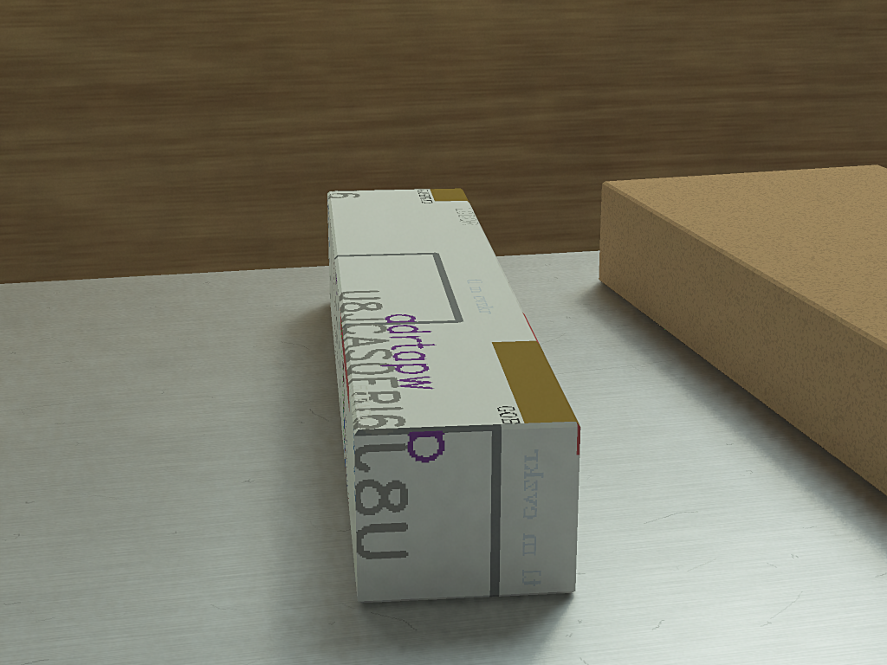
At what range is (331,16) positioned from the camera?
0.738 meters

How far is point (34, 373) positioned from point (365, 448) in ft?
0.546

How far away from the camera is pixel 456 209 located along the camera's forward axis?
1.444 feet

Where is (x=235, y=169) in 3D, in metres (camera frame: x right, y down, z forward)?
(-0.104, -0.082, 0.751)

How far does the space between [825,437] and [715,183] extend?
0.476 feet

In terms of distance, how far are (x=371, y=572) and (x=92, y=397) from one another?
13.7 cm

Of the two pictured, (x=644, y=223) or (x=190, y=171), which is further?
(x=190, y=171)

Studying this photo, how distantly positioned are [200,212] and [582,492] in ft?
1.492

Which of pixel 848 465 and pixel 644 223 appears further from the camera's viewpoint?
pixel 644 223

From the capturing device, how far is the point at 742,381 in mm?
399

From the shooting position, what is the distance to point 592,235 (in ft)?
2.629

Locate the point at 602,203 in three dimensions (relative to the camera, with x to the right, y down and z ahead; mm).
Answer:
(52, -42, 488)

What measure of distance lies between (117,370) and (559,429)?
17.5 centimetres

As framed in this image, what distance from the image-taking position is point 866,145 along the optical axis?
32.20 inches

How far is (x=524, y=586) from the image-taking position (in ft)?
0.950

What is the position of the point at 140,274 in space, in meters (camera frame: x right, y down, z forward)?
(-0.153, -0.030, 0.758)

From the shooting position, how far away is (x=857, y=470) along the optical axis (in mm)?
345

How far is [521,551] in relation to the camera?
28.7 cm

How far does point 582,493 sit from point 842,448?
6.4 centimetres

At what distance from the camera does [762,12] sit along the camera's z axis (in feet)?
2.567

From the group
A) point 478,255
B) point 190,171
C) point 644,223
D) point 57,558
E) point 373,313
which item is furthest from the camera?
point 190,171

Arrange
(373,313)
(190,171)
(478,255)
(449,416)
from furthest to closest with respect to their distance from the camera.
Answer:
(190,171), (478,255), (373,313), (449,416)
